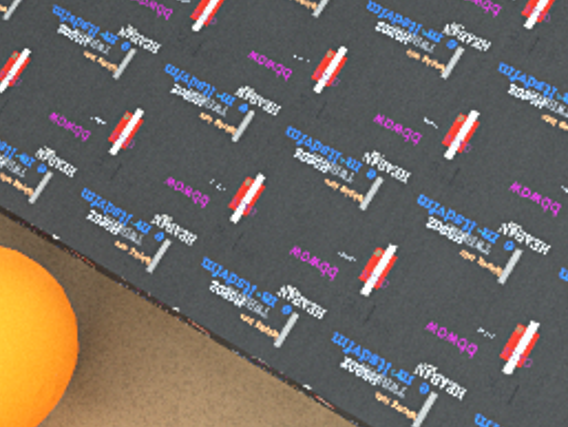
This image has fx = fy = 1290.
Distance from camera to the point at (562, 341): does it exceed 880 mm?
no
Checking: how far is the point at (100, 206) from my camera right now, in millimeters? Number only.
428
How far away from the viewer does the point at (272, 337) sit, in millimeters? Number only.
397
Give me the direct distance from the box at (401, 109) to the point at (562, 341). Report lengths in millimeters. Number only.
92
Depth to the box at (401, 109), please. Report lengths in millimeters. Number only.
411
